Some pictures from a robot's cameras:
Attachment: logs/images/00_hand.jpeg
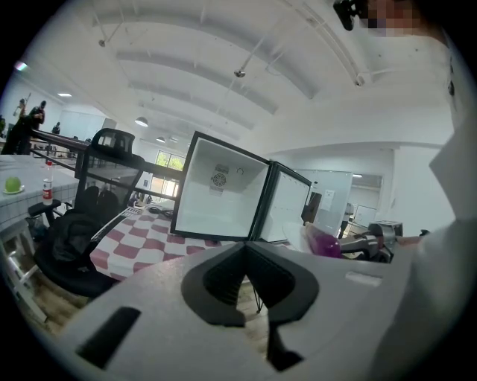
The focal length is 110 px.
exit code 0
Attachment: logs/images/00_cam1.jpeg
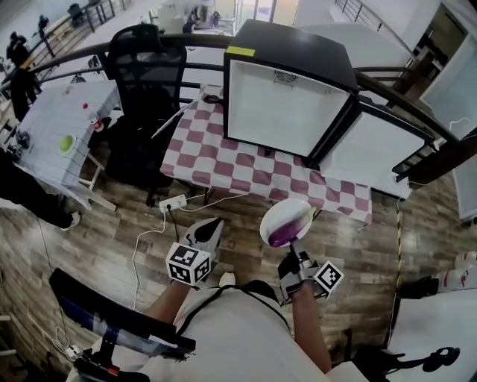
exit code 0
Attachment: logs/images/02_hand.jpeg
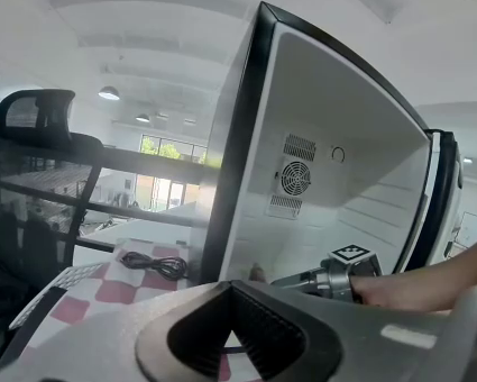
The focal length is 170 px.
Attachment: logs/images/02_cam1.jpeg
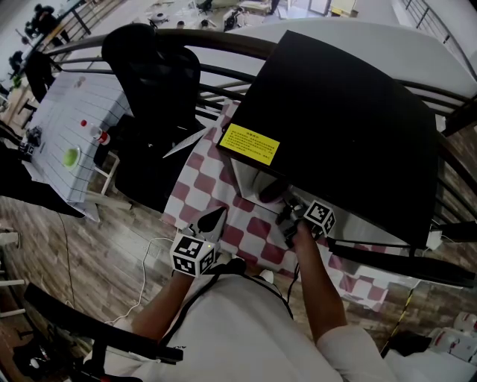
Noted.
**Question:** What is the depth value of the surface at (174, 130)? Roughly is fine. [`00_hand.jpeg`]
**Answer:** 4.1 meters

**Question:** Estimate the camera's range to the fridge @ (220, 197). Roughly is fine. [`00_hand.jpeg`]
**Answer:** 0.7 meters

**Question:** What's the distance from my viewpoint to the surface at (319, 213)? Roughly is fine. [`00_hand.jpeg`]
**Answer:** 3.3 meters

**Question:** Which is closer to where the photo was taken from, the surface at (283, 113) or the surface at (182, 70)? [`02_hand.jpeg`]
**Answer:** the surface at (283, 113)

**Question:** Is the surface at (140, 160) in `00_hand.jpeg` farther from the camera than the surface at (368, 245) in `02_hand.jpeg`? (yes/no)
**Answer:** yes

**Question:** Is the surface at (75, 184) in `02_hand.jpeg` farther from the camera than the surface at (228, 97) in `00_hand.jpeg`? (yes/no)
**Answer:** no

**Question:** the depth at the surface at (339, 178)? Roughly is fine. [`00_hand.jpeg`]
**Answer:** 2.9 meters

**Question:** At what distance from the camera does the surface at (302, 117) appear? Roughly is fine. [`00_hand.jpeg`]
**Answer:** 2.3 meters

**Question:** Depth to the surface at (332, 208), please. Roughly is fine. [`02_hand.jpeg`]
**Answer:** 0.5 meters

